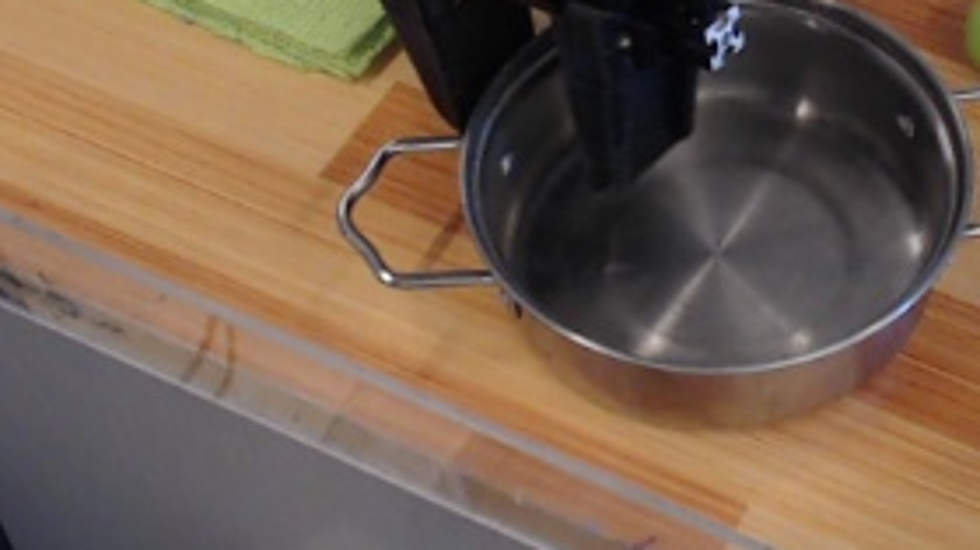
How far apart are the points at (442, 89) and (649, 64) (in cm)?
6.2
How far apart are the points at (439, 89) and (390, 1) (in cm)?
2.3
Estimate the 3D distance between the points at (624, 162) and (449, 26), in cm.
5.2
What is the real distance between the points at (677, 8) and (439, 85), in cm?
7.6
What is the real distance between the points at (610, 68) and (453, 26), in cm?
5.6
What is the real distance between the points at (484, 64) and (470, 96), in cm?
0.7
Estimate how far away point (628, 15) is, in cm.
40.5
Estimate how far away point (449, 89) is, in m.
0.453
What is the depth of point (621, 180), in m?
0.429
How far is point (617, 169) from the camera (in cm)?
42.7
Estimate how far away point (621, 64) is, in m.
0.407
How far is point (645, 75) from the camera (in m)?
0.414
